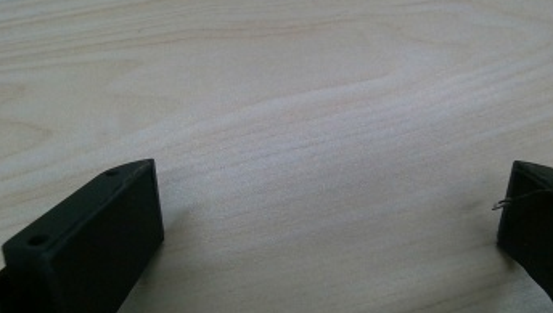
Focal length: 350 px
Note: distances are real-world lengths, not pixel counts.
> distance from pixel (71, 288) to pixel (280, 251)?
0.056m
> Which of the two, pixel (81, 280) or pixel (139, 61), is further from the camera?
pixel (139, 61)
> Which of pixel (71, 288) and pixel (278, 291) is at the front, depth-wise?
pixel (71, 288)
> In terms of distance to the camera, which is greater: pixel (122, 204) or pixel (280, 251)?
pixel (280, 251)
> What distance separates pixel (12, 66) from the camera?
0.137m
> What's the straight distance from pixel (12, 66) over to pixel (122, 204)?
0.100m
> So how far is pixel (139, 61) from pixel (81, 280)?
0.092m
